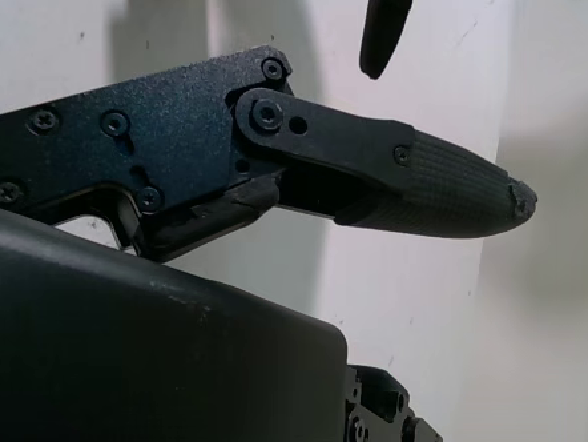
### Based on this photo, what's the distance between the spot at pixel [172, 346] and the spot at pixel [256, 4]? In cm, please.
26.3 cm

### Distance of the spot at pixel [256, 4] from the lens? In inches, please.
11.4 in

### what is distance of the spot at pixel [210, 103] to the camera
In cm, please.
8.7 cm

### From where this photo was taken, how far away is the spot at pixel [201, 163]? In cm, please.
8.4 cm

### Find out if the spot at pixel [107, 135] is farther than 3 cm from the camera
Yes

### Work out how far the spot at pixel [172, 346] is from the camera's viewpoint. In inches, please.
2.6 in

